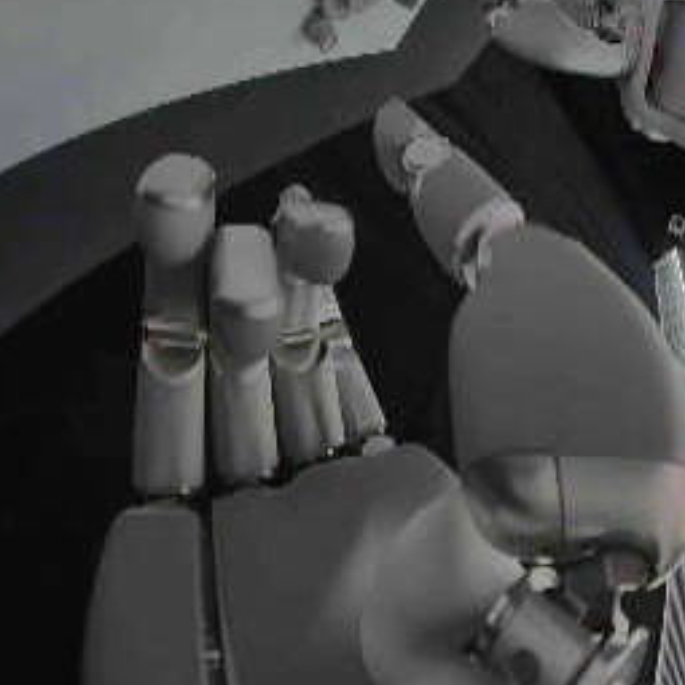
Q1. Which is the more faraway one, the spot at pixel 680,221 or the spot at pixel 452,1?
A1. the spot at pixel 680,221

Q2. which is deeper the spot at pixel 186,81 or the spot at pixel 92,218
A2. the spot at pixel 92,218

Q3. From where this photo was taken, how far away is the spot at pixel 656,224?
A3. about 181 centimeters

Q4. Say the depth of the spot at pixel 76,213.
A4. about 19 centimeters

